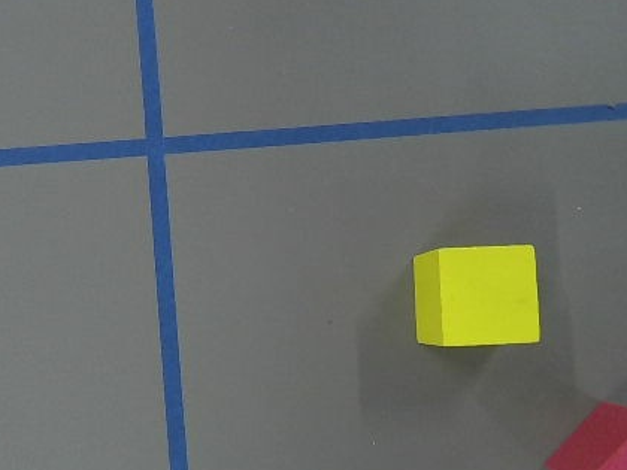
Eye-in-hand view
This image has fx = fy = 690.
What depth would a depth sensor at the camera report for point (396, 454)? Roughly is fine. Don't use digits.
Thirty-nine centimetres.
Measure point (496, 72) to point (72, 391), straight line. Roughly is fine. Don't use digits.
Thirty centimetres.
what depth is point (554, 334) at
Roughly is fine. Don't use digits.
Forty-one centimetres.
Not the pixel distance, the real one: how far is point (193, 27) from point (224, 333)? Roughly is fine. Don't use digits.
Eighteen centimetres.
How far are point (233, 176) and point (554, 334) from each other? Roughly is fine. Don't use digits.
Twenty centimetres.
